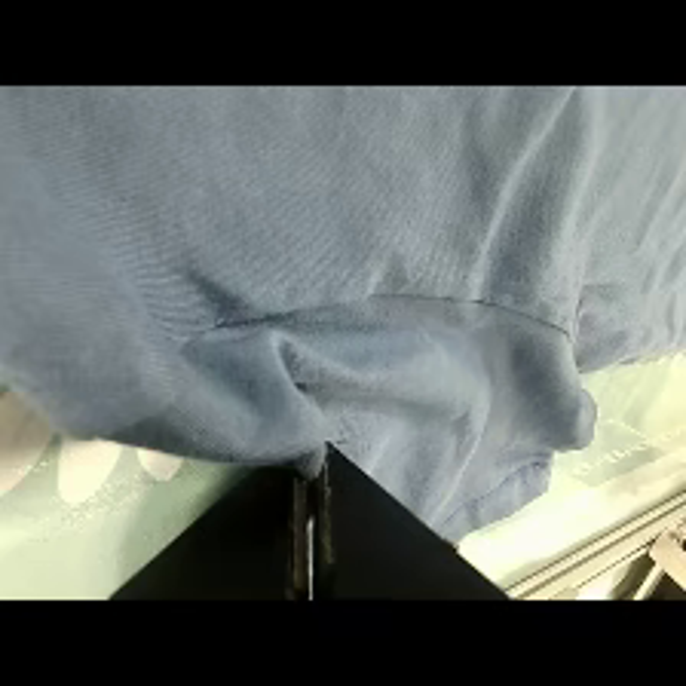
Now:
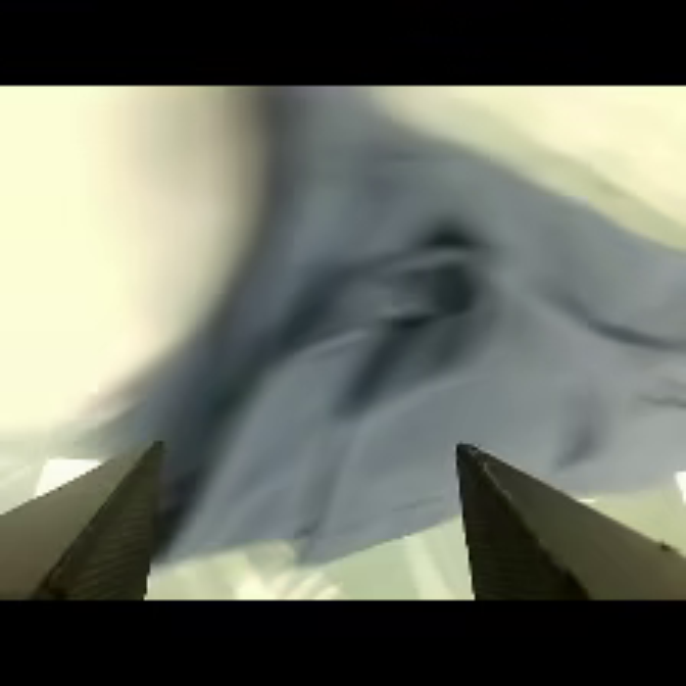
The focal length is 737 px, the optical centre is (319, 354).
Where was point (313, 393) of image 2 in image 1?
out of view
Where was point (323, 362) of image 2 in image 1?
out of view
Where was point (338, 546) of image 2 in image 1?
out of view
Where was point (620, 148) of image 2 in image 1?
out of view
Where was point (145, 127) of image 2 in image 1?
out of view
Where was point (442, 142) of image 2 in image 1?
out of view
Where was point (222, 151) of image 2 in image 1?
out of view
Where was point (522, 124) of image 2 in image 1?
out of view
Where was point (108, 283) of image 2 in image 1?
out of view
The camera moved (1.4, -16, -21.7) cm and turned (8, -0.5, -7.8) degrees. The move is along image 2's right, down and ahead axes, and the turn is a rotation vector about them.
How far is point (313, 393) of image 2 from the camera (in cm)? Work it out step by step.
In image 1: out of view, so can't triangulate
Depth ≈ 29.5 cm
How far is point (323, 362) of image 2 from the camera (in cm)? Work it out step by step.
In image 1: out of view, so can't triangulate
Depth ≈ 29.0 cm
